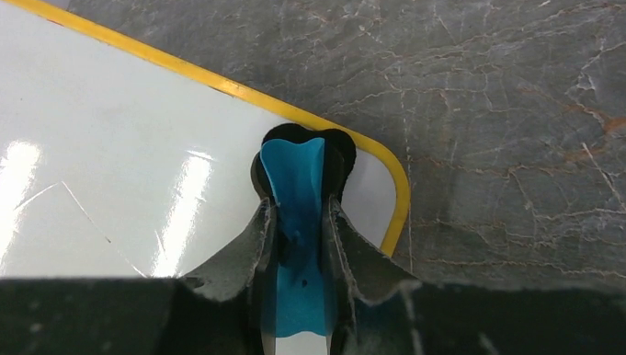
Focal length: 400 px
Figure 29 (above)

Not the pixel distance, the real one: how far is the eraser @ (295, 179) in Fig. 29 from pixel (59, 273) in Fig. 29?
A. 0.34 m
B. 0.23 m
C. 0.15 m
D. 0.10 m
D
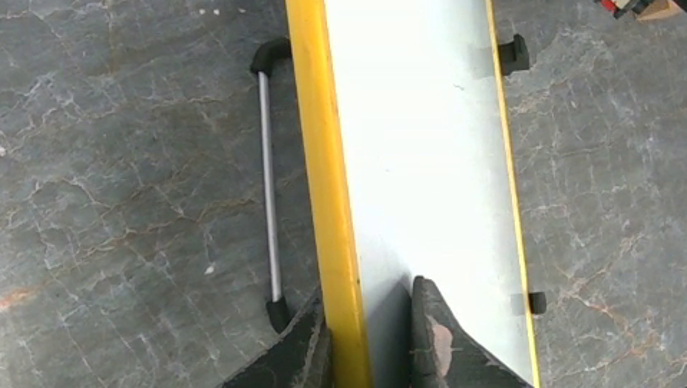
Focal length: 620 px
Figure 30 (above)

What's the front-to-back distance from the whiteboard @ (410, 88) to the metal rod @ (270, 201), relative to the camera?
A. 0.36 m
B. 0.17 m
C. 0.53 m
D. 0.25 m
B
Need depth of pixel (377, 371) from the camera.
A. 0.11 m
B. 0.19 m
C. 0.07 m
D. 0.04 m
A
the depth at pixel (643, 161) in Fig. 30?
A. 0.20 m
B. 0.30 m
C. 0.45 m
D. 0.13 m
C
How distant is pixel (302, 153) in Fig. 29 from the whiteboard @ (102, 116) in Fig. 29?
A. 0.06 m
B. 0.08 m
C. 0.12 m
B
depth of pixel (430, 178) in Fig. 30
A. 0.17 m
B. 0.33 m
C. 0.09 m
A
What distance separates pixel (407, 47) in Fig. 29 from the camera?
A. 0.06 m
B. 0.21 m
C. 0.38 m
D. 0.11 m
B
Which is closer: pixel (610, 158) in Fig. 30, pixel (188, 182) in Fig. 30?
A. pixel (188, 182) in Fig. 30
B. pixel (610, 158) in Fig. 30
A
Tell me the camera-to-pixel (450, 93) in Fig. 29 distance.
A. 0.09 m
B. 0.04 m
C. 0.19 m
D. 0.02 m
C
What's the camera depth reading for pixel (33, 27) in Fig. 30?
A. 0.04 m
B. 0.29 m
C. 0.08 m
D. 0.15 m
B
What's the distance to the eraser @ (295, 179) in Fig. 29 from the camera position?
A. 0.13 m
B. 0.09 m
A
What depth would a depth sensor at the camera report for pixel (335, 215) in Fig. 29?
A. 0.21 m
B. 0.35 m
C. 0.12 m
C
